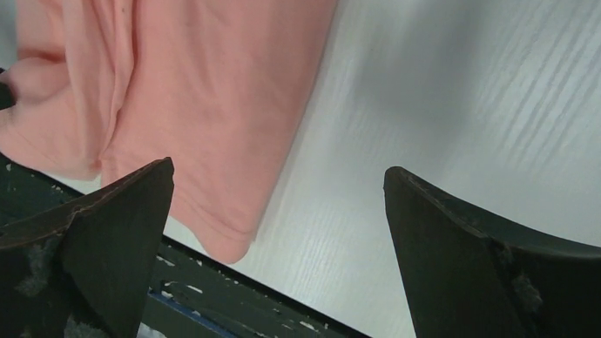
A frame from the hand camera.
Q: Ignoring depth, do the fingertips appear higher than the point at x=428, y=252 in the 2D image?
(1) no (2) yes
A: 2
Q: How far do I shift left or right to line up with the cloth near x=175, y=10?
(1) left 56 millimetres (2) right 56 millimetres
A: 1
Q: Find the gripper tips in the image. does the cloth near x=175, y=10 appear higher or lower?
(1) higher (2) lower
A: 1
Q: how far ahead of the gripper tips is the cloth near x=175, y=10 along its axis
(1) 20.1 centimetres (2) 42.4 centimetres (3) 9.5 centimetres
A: 3
